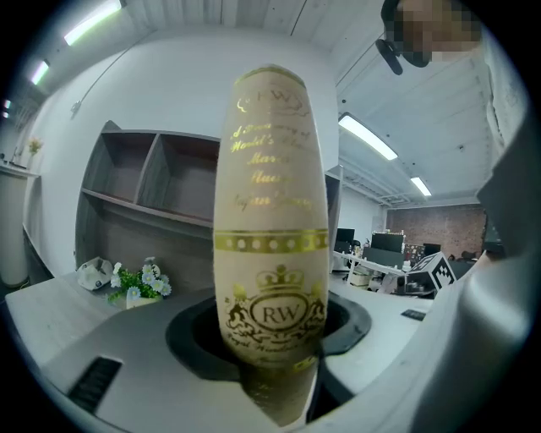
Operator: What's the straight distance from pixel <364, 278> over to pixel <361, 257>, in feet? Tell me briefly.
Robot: The distance separating pixel <364, 278> and pixel <361, 257> is roughly 1.6 feet.
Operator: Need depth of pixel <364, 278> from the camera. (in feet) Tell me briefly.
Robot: Along the camera's viewing axis, pixel <364, 278> is 7.2 feet out.
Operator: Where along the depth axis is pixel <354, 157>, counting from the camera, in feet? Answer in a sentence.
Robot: The distance between the camera and pixel <354, 157> comes out to 7.6 feet.
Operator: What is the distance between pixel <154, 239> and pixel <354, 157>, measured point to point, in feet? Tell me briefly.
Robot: Between pixel <154, 239> and pixel <354, 157>, the distance is 10.7 feet.
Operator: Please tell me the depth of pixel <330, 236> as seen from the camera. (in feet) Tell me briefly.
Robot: The picture puts pixel <330, 236> at a depth of 1.2 feet.
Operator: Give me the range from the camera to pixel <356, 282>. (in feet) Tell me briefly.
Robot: The depth of pixel <356, 282> is 7.1 feet.
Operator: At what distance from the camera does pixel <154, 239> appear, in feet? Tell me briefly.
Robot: The range from the camera to pixel <154, 239> is 1.1 feet.
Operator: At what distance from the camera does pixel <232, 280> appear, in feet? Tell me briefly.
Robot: The distance between the lens and pixel <232, 280> is 0.2 feet.
